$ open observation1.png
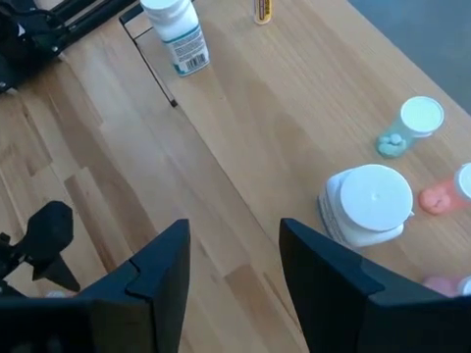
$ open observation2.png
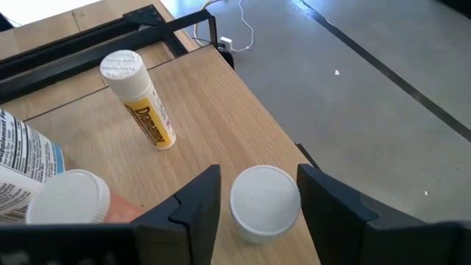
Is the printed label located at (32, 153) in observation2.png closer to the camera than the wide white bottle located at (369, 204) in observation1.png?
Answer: yes
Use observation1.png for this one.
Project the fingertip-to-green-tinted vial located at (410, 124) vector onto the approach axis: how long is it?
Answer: 0.110 meters
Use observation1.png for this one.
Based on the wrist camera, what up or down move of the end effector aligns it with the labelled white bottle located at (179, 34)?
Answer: up 0.075 meters
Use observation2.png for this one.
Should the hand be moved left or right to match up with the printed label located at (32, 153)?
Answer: left
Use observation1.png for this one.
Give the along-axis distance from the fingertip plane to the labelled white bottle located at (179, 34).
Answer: 0.195 meters
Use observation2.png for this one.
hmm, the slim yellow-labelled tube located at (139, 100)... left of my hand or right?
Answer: left
